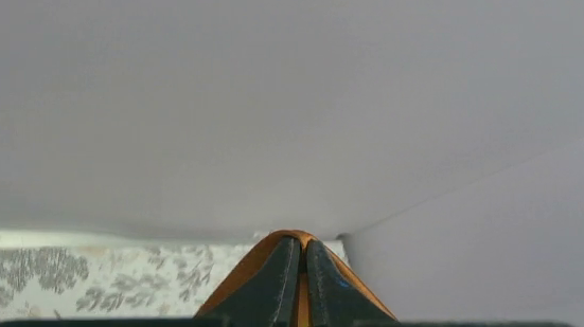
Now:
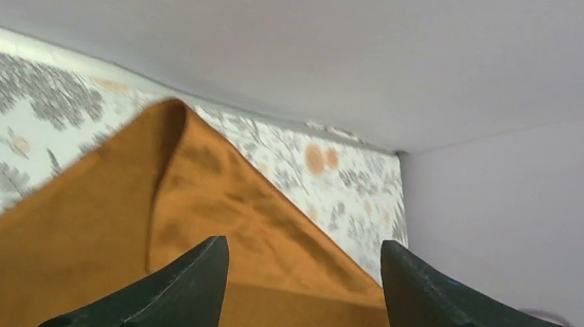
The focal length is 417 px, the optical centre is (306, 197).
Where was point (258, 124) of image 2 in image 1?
[213, 247]
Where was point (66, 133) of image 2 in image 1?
[64, 294]
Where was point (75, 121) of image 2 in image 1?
[70, 283]
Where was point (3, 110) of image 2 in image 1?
[19, 290]
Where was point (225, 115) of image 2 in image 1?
[183, 248]
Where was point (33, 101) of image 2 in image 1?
[39, 277]
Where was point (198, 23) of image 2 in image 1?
[150, 195]
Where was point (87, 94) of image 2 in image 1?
[77, 261]
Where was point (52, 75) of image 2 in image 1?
[50, 254]
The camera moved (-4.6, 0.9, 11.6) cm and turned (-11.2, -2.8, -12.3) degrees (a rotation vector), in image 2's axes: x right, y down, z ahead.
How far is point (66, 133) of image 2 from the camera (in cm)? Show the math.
In image 1: (64, 294)
Lens distortion: small
Corrected for the turn = (64, 294) rotated by (11.2, 2.8, 12.3) degrees = (88, 161)
Shift in y = 161 - 133 = 28 px
Pixels from centre = 161 - 197 = -36 px
Depth = (focal length × move down - pixels from centre × move ahead) / shift = (417 × 0.9 - (-36) × 11.6) / 28 = (375.3 - (-417.6)) / 28 = 792.9 / 28 = 28.3 cm
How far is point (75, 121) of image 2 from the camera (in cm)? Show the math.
In image 1: (70, 283)
Lens distortion: small
Corrected for the turn = (70, 283) rotated by (11.2, 2.8, 12.3) degrees = (94, 152)
Shift in y = 152 - 121 = 31 px
Pixels from centre = 152 - 197 = -45 px
Depth = (focal length × move down - pixels from centre × move ahead) / shift = (417 × 0.9 - (-45) × 11.6) / 31 = (375.3 - (-522)) / 31 = 897.3 / 31 = 28.9 cm
